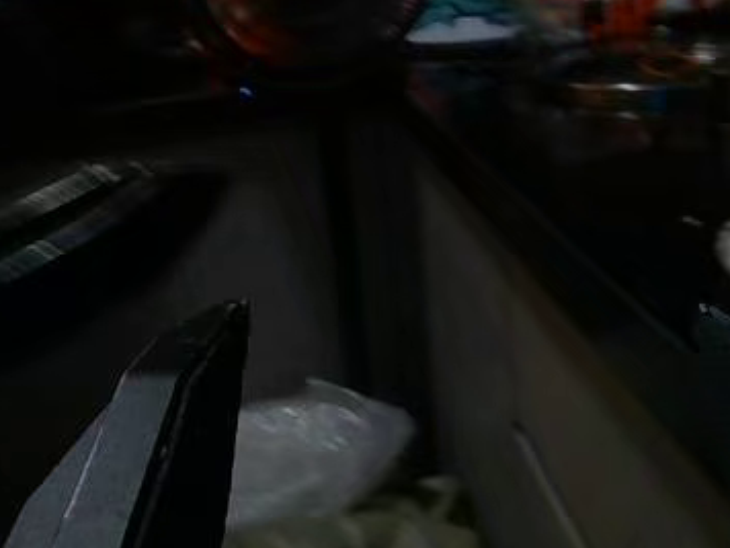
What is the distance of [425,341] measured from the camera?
3.254 feet

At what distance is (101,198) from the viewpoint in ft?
0.588

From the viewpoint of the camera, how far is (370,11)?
0.905 metres

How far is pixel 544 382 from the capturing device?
56.1cm

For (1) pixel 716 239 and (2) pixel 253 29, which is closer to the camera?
(1) pixel 716 239

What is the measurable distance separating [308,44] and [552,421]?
1.793ft

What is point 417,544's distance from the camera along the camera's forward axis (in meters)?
0.777

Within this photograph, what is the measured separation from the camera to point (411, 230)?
1011mm

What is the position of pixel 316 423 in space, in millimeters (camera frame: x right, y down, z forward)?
(-50, 156, 900)

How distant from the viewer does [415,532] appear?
0.789 meters

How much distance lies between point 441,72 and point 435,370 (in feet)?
1.135

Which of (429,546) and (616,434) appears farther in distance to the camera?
(429,546)

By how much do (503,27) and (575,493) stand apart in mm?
651

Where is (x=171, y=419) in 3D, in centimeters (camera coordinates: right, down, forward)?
(-1.9, 1.4, 8.5)

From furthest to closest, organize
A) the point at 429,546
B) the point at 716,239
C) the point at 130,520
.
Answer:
the point at 429,546 → the point at 716,239 → the point at 130,520

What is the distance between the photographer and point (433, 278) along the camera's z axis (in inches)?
36.04

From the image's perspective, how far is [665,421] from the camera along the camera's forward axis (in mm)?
327

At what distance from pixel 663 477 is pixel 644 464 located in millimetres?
20

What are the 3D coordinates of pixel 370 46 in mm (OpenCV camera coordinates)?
(6, -257, 915)

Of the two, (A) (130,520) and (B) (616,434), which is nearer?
(A) (130,520)

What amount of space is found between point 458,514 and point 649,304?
54.4 cm

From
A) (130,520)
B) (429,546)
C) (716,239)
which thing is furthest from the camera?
(429,546)
